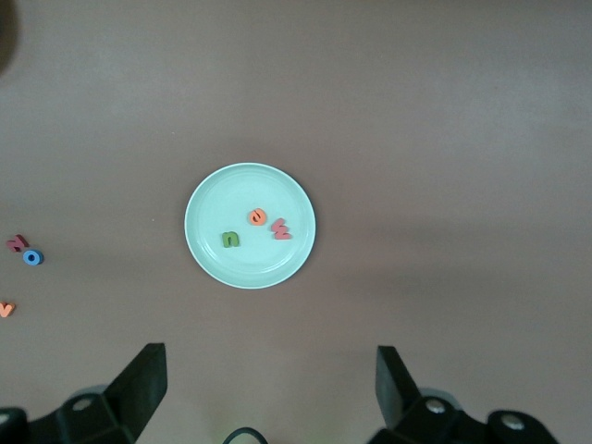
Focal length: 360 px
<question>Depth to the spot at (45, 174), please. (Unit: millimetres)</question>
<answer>544</answer>
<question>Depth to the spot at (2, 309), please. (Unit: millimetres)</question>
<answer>586</answer>
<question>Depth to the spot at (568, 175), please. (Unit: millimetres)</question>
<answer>562</answer>
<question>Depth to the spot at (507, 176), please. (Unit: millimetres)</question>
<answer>560</answer>
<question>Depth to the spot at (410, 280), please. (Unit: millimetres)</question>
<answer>597</answer>
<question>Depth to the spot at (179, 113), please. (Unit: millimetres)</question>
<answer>527</answer>
